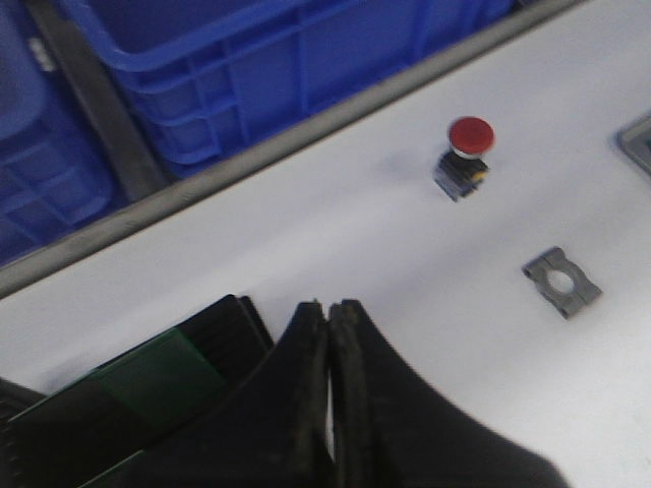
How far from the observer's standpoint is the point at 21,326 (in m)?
0.43

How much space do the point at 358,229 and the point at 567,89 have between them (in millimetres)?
285

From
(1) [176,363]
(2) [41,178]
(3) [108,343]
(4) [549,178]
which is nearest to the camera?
(1) [176,363]

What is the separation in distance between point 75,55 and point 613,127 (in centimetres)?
55.1

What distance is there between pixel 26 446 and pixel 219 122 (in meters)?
0.27

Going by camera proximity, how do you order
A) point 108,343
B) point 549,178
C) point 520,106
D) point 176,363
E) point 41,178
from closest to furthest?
point 176,363 < point 41,178 < point 108,343 < point 549,178 < point 520,106

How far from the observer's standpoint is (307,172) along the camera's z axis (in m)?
0.50

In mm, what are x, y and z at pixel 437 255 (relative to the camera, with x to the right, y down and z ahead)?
(101, 31, 451)

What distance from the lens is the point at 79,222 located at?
1.427 ft

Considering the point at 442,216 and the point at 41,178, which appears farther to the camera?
the point at 442,216

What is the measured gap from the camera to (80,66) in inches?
19.77

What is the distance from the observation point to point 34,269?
1.436ft

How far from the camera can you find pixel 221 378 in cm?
36.4

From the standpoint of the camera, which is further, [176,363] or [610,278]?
[610,278]

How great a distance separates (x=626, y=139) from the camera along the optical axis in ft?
1.65

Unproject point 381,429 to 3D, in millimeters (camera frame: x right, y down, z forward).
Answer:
(7, 28, 66)

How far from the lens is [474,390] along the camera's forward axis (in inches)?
15.38

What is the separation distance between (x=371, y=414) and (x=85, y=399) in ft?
0.99

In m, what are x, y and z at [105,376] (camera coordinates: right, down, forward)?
(-0.138, 0.097, 0.314)

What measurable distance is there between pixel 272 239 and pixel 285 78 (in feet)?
0.48

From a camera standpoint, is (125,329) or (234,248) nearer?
(125,329)

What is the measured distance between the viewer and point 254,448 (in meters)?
0.06

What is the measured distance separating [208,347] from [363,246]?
16.4cm
